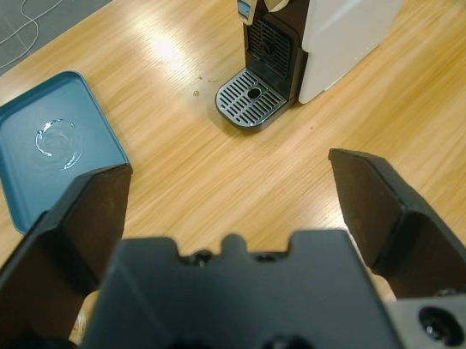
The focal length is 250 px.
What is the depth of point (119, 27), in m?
0.452
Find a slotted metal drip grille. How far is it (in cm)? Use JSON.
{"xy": [245, 111], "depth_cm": 34.1}
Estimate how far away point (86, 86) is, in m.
0.404
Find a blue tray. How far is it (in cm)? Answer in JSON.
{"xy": [51, 135], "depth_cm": 38.7}
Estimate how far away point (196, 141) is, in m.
0.362
